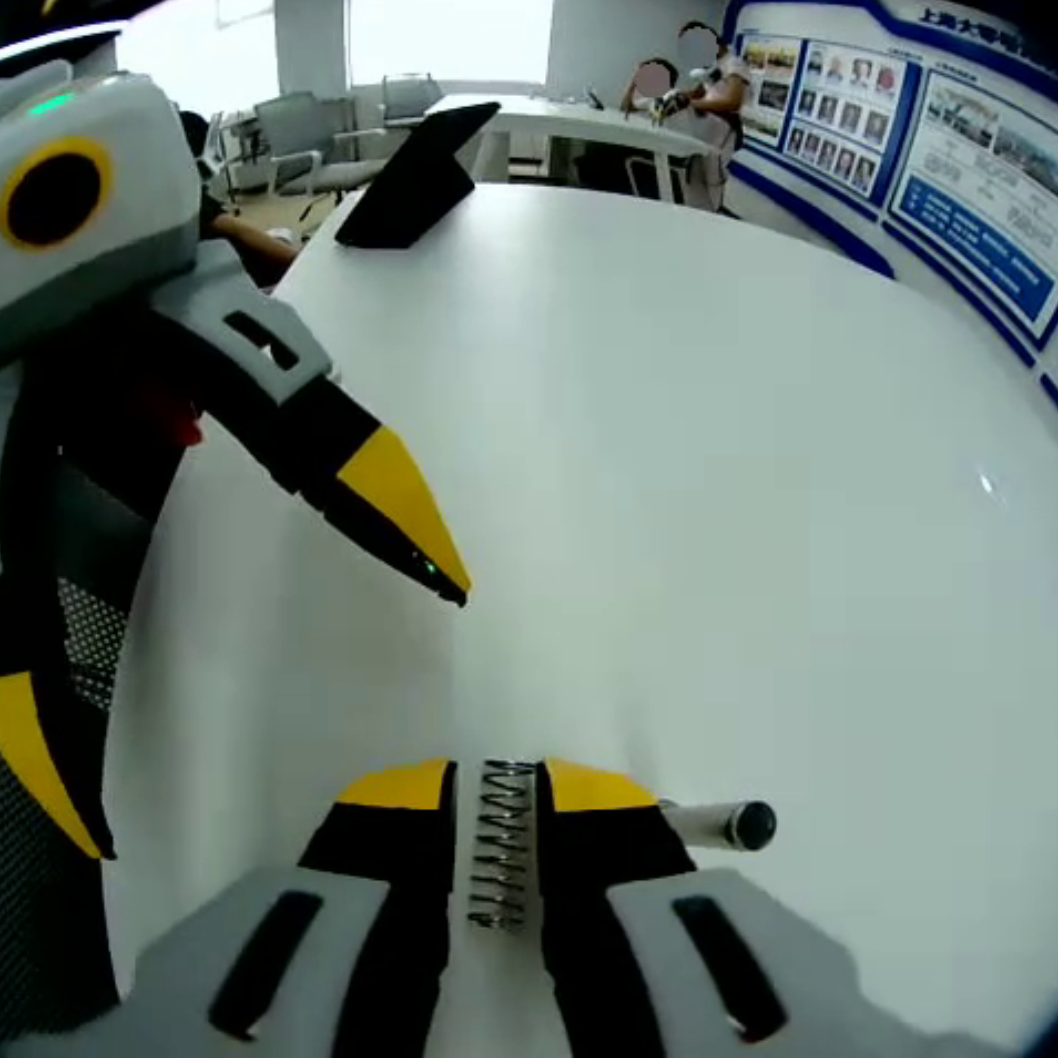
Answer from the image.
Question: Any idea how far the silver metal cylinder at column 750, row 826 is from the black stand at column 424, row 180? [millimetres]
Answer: 488 mm.

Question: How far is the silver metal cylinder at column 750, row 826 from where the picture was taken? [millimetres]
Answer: 72 mm.

